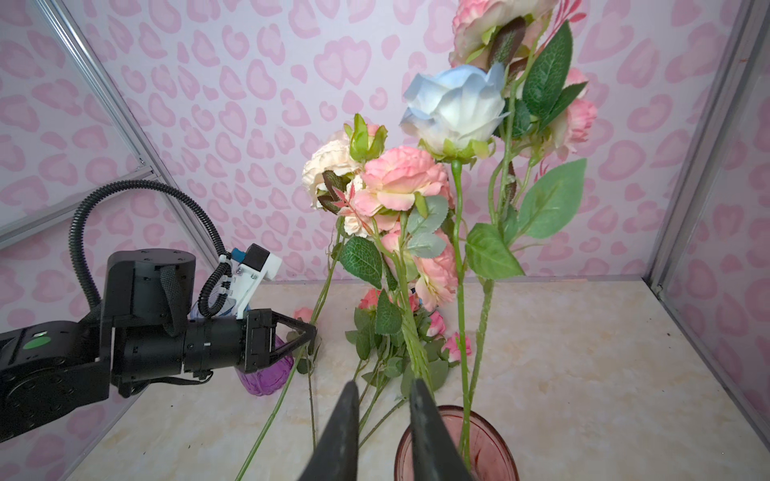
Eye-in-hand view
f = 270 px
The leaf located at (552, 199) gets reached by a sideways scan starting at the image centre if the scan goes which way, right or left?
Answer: right
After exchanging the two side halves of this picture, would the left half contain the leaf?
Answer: yes
